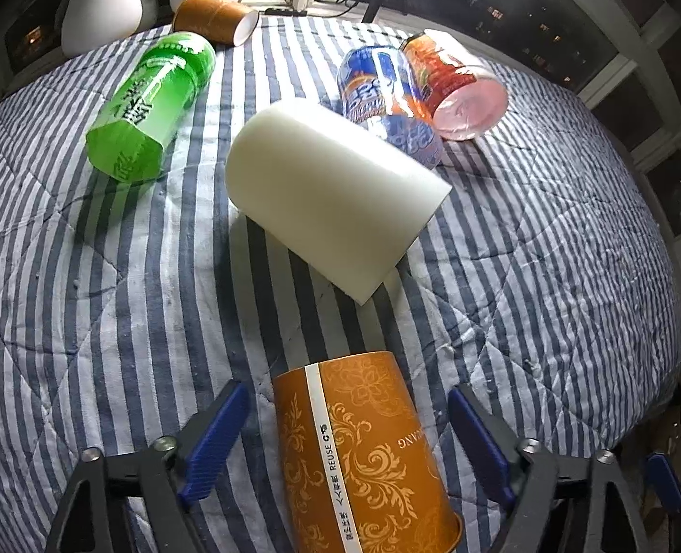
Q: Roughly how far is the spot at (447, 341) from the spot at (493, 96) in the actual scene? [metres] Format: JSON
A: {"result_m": 0.214}
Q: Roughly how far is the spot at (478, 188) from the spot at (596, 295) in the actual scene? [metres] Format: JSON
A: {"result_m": 0.186}
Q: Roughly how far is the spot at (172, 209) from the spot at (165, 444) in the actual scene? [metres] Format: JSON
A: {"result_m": 0.139}
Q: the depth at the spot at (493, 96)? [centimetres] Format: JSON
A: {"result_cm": 19.6}
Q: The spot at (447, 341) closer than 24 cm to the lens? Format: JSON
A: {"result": true}
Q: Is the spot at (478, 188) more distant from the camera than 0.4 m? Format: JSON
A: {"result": false}
